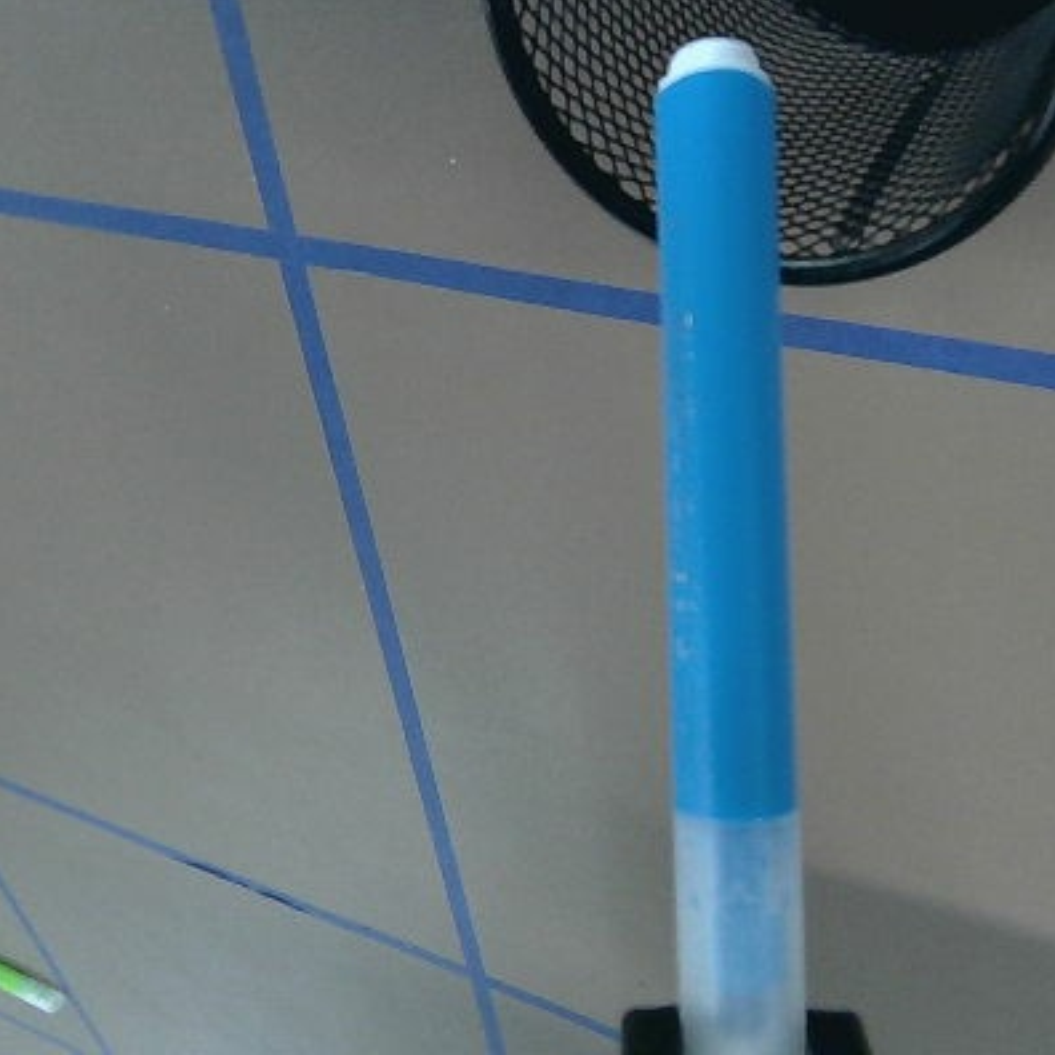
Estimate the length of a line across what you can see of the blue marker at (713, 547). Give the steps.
Actual size ≈ 1.3 cm
Opposite edges: (669, 549), (784, 546)
Size in pixels = √((784 - 669)² + (549 - 546)²) = 115 px
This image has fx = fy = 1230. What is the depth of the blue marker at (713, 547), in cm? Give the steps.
Depth = focal length × actual size / size in pixels = 1230 × 1.3 / 115 = 13.9 cm
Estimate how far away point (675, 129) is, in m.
0.145
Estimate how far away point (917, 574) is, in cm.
34.7
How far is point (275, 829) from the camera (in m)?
0.614
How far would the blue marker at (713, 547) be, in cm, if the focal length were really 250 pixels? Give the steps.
Depth = focal length × actual size / size in pixels = 250 × 1.3 / 115 = 2.8 cm
